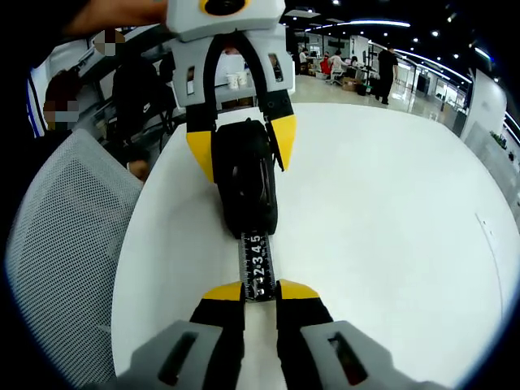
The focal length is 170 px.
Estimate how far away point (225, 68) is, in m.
0.811
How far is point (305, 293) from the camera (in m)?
0.087
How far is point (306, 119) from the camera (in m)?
0.332
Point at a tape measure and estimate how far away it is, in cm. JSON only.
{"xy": [257, 272], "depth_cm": 11.7}
